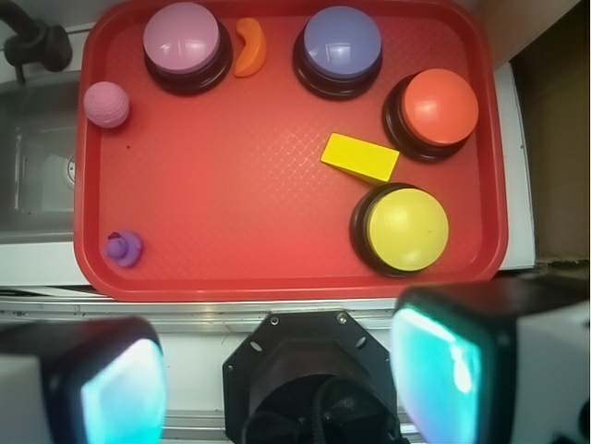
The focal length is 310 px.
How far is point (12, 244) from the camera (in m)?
0.304
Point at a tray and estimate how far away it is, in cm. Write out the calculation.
Pixel: (214, 175)
Edge pixels: (77, 150), (500, 150)
Size in the image = 500 - 77 = 423 px
True size ≈ 41.1 cm
Distance = focal length * true size / size in the image = 310 * 41.1 / 423 = 30.1 cm
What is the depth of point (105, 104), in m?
0.267
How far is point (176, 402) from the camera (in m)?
0.286
